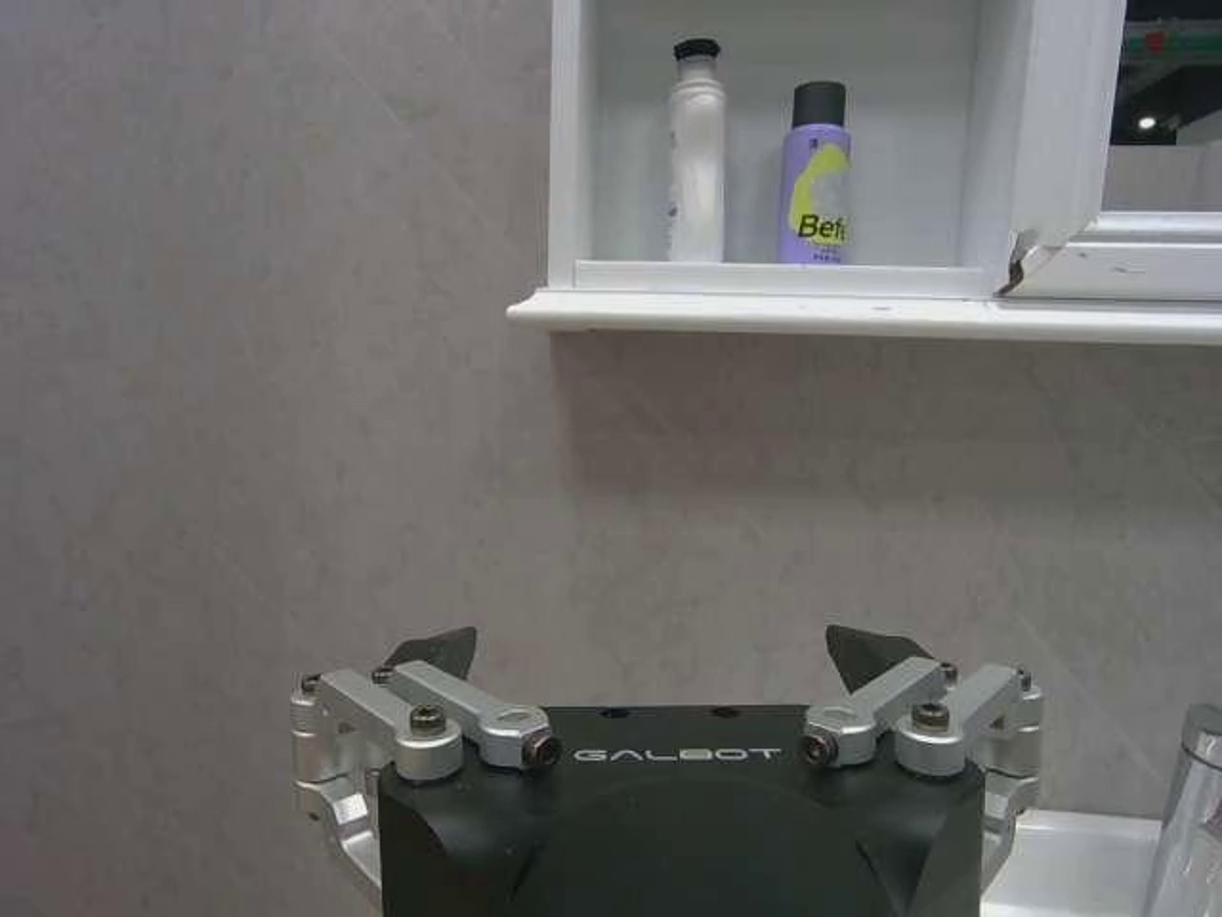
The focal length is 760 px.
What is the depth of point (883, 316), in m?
0.433
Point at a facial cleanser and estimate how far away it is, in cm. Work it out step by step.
Position in the image: (695, 148)
Opposite edges: (671, 158), (724, 158)
Size in the image = 724 − 671 = 53 px
Physical size ≈ 3.5 cm
Depth = focal length × physical size ÷ size in the image = 760 × 3.5 ÷ 53 = 50.2 cm
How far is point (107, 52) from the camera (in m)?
0.599
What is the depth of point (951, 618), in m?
0.570
